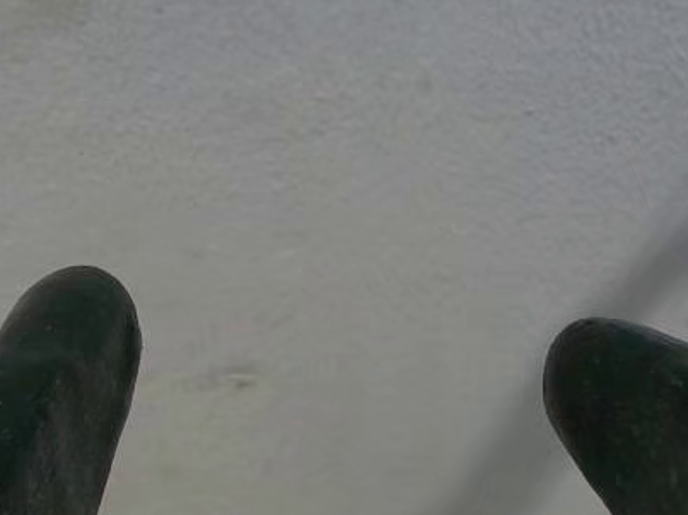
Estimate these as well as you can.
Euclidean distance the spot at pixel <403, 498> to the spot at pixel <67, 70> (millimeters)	235
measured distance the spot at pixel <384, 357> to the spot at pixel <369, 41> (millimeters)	123
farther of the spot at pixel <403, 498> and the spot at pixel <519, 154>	spot at pixel <403, 498>
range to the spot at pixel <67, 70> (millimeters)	194
